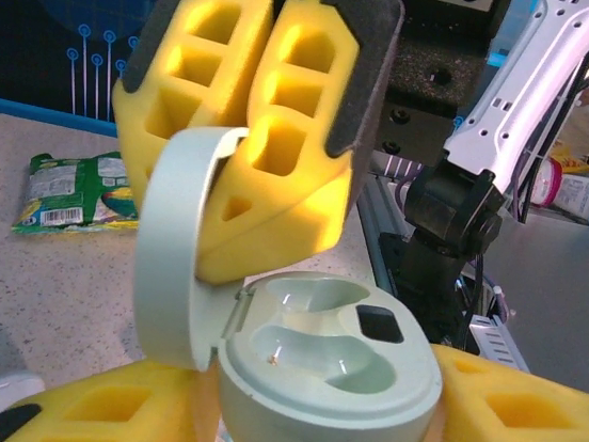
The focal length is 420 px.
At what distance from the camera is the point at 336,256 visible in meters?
0.488

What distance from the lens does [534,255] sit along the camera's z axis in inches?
23.78

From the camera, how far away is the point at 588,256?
2.104ft

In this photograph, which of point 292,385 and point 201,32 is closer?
point 292,385

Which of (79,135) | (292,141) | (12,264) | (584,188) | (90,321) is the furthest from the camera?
(584,188)

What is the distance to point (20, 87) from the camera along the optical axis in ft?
2.215

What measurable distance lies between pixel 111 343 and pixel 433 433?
304mm

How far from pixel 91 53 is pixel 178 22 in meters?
0.661

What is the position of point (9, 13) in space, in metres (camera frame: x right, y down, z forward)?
(-0.420, -0.306, 0.621)

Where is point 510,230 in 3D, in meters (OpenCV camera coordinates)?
(0.355, 0.015, 0.664)

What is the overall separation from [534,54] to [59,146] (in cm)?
57.3

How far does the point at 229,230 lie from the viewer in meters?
0.081

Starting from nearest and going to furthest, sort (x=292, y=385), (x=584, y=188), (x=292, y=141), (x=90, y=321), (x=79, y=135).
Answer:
1. (x=292, y=385)
2. (x=292, y=141)
3. (x=90, y=321)
4. (x=79, y=135)
5. (x=584, y=188)

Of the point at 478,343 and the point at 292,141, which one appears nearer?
the point at 292,141

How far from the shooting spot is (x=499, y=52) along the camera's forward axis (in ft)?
1.942

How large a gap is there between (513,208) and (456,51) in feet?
2.194

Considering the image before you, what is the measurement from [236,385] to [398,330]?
0.101ft

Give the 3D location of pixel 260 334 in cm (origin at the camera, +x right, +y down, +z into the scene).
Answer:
(-0.6, 1.9, 7.0)

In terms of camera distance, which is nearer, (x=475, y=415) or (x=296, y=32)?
(x=475, y=415)

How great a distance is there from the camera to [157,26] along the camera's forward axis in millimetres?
93

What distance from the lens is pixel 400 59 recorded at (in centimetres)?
11.9

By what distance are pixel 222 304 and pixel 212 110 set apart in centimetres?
3.9

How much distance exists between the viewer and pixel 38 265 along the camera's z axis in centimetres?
37.5
